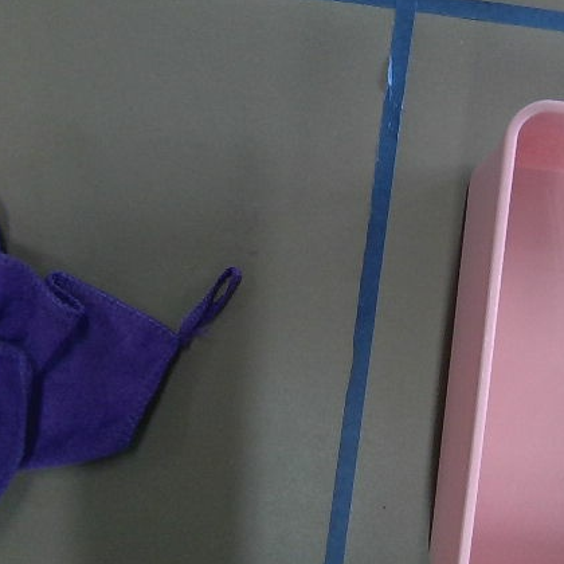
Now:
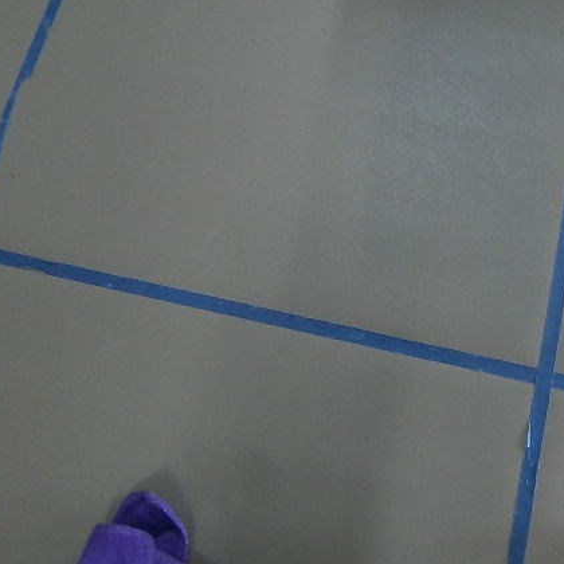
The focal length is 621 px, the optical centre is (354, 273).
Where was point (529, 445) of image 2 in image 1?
[391, 82]
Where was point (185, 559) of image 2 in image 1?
out of view
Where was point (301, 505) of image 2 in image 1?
[128, 177]
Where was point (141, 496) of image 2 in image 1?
out of view
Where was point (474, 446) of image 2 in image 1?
[326, 90]
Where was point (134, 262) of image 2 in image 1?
out of view
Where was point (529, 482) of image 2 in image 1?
[392, 126]
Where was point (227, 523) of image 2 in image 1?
[45, 206]
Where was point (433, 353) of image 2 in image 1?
out of view
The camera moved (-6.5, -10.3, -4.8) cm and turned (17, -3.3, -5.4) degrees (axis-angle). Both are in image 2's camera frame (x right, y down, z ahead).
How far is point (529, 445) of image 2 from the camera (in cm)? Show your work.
Same point in image 1: (391, 82)
Lens distortion: small
Corrected for the turn = (391, 82) rotated by (-17, 3.3, 5.4) degrees = (434, 277)
Parallax in y = 277 - 445 = -168 px
Pixels from centre = 277 - 273 = 4 px
Depth = (focal length * move down - pixels from centre * move ahead) / parallax = (621 * (-10.3) - 4 * (-4.8)) / (-168) = (-6396.3 - (-19.2)) / (-168) = -6377.1 / (-168) = 38.0 cm
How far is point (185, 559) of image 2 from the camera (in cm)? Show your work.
Same point in image 1: out of view, so can't triangulate
Depth ≈ 36.9 cm
